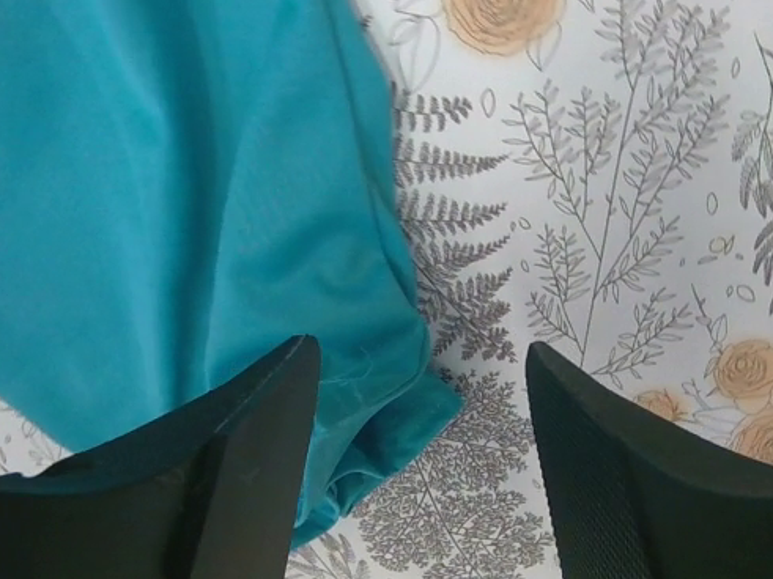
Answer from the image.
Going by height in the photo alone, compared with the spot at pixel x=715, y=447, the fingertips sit higher.
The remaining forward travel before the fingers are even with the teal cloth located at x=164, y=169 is 7.9 centimetres.
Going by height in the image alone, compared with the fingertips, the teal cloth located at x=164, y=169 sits higher.
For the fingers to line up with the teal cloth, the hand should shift 8.7 centimetres left.
